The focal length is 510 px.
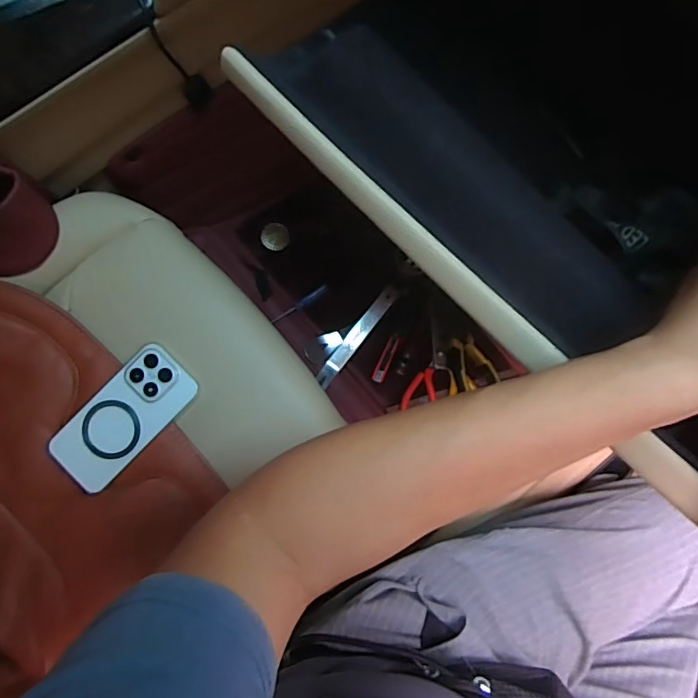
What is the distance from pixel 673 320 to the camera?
0.263 m

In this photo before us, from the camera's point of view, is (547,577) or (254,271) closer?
(547,577)

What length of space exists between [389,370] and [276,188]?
296 mm

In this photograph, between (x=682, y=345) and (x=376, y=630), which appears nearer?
(x=682, y=345)

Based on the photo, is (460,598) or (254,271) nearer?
(460,598)

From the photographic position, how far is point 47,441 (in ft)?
1.601

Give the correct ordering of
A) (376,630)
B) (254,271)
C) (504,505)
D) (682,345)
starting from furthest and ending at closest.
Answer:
1. (254,271)
2. (504,505)
3. (376,630)
4. (682,345)

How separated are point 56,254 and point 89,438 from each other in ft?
0.634

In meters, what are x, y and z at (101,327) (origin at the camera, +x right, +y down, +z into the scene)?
(-0.255, -0.022, 0.499)

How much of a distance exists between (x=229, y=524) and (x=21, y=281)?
0.389m

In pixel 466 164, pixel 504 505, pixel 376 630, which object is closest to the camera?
pixel 466 164

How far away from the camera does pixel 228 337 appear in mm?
500

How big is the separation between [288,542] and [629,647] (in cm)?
56.1

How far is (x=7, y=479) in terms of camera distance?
1.694ft

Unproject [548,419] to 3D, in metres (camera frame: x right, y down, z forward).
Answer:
(0.097, 0.035, 0.260)

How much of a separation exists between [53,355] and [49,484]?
0.136m

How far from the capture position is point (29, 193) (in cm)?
44.9

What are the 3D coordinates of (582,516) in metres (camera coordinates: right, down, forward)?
(0.245, 0.179, 0.561)

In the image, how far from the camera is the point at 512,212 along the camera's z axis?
33.4cm

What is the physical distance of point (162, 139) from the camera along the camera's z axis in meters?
0.554

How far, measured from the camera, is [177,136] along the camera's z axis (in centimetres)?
56.5

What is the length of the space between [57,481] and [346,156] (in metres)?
0.443

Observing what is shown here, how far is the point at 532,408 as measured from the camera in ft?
0.860
